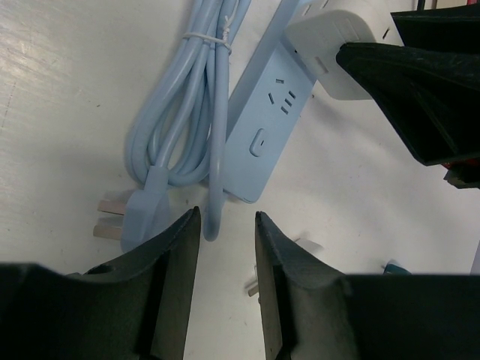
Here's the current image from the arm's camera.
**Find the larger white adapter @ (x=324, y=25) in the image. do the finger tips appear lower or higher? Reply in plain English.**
In the image, the finger tips appear lower than the larger white adapter @ (x=324, y=25).

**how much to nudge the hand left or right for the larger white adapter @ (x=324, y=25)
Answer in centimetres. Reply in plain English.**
4.9 cm to the right.

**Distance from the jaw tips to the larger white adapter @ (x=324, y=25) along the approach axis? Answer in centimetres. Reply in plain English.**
Roughly 7.8 cm.

